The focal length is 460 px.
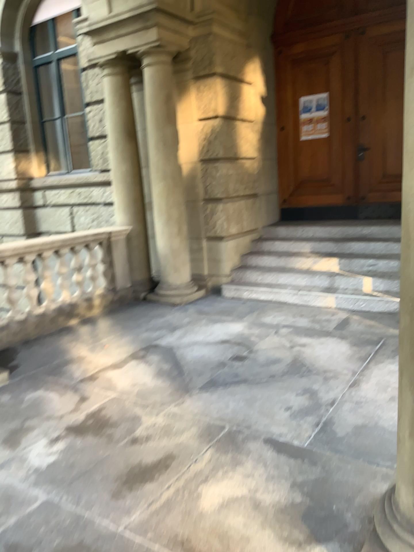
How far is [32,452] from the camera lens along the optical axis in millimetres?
2717

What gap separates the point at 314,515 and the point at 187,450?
2.68 ft

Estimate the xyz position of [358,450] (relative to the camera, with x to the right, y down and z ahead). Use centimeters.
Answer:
(82, 98, 250)

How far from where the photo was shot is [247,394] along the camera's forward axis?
10.7ft

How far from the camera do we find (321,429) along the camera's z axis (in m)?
2.75

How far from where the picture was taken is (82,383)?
3.61 metres

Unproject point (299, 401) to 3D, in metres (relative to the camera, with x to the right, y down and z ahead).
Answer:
(0.63, 0.88, 3.11)

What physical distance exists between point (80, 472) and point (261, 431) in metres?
1.06

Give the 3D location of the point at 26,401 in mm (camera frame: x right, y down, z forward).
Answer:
(-1322, 962, 3383)

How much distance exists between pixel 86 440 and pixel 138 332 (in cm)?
202

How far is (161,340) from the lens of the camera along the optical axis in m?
4.49

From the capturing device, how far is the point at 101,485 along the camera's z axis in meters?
2.38

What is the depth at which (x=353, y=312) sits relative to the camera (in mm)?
4914

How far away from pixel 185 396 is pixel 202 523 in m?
1.25

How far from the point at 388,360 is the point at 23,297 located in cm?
369

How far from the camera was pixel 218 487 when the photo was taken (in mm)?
2297

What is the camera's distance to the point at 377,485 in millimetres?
2213
